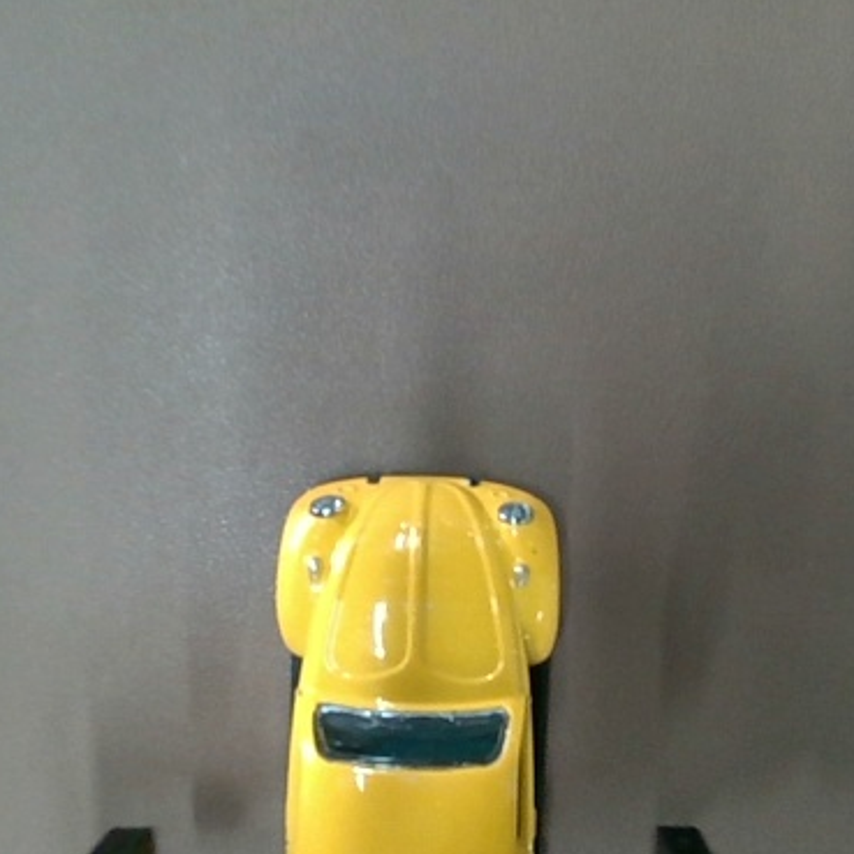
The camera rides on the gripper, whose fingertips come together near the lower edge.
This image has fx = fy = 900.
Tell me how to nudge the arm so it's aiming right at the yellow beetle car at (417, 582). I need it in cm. right by 0.3 centimetres, up by 5.4 centimetres
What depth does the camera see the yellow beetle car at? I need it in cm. approximately 13.6 centimetres
